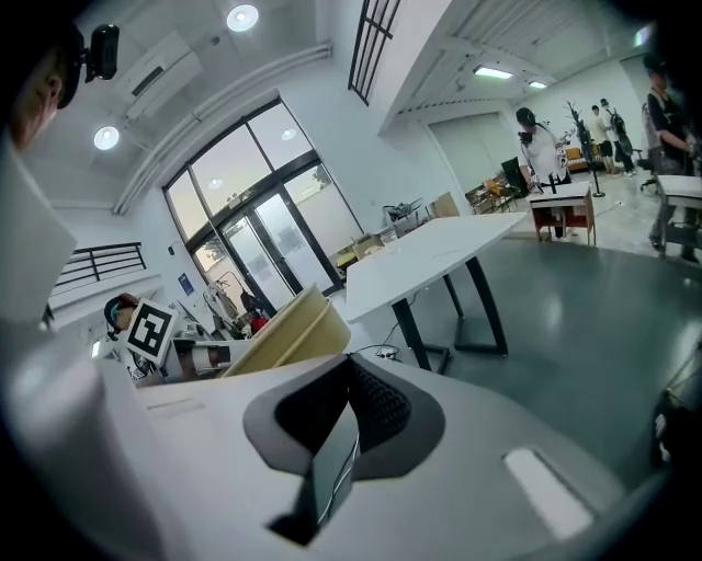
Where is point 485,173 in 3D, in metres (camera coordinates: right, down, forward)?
(3.297, -2.552, 3.036)

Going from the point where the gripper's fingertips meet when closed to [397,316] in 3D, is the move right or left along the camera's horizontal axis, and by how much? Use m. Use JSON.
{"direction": "right", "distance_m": 0.196}

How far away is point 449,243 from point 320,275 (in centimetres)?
301.4

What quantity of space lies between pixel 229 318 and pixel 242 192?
253.1cm

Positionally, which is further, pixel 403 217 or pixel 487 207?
pixel 487 207

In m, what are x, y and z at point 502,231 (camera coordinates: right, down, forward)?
(0.452, -0.135, 0.386)

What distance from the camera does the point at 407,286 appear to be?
1.480 feet

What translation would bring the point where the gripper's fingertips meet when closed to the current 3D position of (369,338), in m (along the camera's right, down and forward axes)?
(0.175, 0.542, 1.442)

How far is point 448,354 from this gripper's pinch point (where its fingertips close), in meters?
1.100

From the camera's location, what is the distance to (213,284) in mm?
2745

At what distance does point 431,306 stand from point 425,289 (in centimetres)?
34.7

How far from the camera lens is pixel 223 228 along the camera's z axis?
2935 mm

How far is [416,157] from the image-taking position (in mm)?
2816

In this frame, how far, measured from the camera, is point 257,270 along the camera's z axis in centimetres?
322.5

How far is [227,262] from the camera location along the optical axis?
3.125 meters

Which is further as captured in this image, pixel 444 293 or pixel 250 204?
pixel 250 204

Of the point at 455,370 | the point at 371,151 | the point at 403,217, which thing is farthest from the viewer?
the point at 371,151

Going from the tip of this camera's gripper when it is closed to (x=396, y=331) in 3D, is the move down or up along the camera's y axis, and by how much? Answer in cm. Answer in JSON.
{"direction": "down", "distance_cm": 43.9}

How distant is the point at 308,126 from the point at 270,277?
10.457 feet

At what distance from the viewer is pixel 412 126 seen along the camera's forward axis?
2.661m

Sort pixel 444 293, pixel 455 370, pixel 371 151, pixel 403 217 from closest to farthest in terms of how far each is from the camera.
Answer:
pixel 455 370 → pixel 444 293 → pixel 403 217 → pixel 371 151

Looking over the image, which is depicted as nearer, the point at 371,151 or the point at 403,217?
the point at 403,217

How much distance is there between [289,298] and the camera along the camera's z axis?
342.4cm

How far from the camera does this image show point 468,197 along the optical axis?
308.7cm

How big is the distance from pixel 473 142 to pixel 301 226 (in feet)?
15.179

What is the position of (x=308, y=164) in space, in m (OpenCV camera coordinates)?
(-0.857, -2.239, 2.892)

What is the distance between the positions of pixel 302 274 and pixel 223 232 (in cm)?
197.0
